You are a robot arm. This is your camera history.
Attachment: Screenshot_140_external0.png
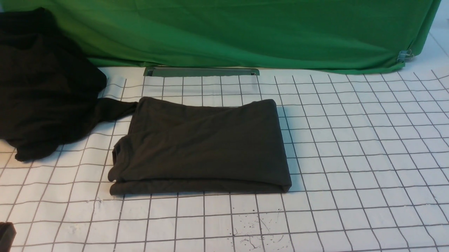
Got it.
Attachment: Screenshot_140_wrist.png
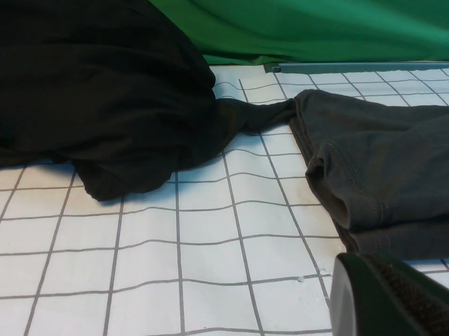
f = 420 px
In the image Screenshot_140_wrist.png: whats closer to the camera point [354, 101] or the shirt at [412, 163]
shirt at [412, 163]

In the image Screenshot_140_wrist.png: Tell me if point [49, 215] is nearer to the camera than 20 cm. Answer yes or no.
no

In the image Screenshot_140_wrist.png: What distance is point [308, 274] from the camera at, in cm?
29.6

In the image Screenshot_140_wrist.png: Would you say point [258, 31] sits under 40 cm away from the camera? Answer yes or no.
no

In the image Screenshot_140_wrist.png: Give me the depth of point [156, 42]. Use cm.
42.9

